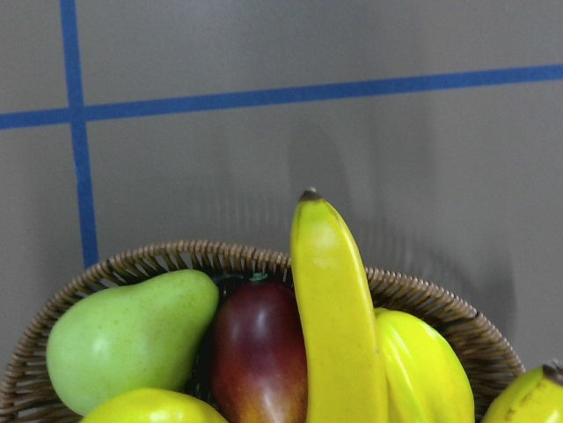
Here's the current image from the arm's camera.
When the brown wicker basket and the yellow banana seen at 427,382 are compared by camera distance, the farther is the brown wicker basket.
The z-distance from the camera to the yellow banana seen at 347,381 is 164 mm.
